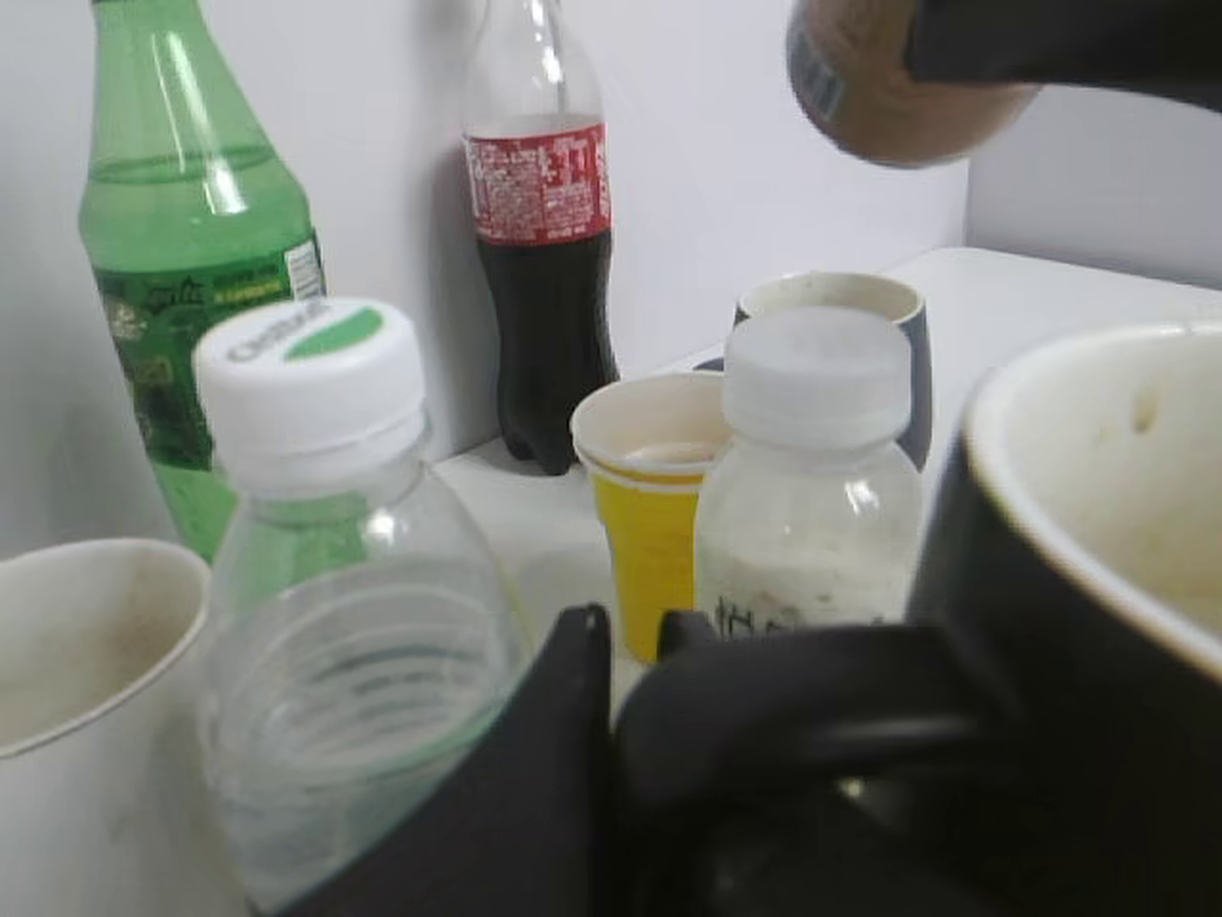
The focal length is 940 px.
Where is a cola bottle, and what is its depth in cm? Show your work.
Position in the image: (539, 251)
Edge pixels: (477, 240), (611, 232)
Span in pixels = √((611 - 477)² + (240 - 232)²) = 134 px
Real span ≈ 5.8 cm
Distance from the camera = focal length · real span / span in pixels = 940 · 5.8 / 134 = 40.7 cm
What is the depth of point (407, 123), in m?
0.396
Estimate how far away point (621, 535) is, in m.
0.295
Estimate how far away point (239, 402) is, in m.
0.127
